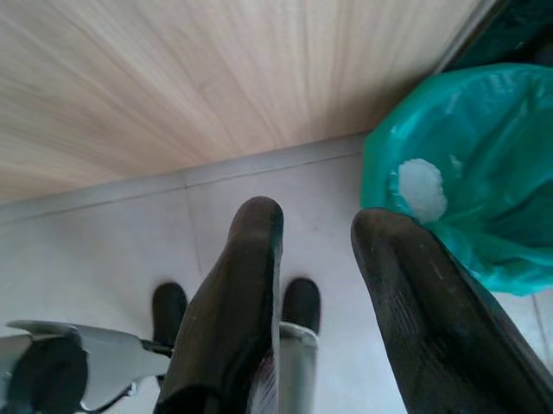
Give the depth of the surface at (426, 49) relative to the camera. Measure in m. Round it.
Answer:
0.34 meters
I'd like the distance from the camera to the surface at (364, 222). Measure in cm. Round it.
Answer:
9 centimeters
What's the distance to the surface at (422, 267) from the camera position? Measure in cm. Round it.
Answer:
7 centimeters
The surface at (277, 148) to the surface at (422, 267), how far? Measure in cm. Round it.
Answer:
55 centimeters
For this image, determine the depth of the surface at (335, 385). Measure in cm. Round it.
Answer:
61 centimeters
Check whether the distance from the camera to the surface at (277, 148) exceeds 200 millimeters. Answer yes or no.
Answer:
Yes
